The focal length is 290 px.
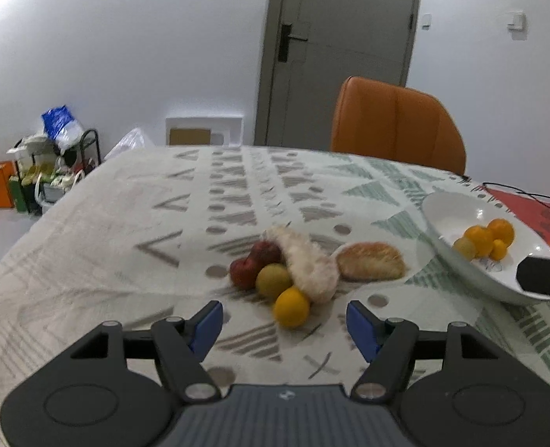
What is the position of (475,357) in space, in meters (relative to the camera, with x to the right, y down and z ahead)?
(0.062, 0.041, 0.067)

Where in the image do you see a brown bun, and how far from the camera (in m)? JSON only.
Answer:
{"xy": [369, 266], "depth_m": 0.238}

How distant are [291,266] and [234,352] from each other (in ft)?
0.25

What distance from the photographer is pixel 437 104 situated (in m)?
0.77

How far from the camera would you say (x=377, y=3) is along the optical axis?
1.28 m

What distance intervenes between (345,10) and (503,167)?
119.9 centimetres

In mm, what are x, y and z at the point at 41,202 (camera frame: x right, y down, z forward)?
(-1328, -140, 1256)

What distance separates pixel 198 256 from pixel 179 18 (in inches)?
63.94

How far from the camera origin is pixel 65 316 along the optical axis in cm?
16.5

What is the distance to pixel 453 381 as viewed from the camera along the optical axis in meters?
0.05

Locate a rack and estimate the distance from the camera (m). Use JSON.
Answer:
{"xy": [50, 160], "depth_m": 1.449}

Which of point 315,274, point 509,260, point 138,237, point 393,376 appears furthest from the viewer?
point 509,260

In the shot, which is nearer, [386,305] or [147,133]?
[386,305]

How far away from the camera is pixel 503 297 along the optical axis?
0.637 feet

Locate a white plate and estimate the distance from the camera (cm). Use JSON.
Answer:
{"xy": [445, 211], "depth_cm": 31.7}

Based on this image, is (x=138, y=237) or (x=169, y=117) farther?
(x=169, y=117)

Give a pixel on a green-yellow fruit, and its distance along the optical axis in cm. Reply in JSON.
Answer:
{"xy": [273, 281], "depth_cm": 20.1}

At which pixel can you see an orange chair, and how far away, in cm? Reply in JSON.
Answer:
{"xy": [396, 129], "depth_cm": 78.1}

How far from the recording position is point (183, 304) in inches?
7.77

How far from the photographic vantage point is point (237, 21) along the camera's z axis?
4.301ft

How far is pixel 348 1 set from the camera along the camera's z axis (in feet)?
4.17

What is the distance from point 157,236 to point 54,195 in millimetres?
1519
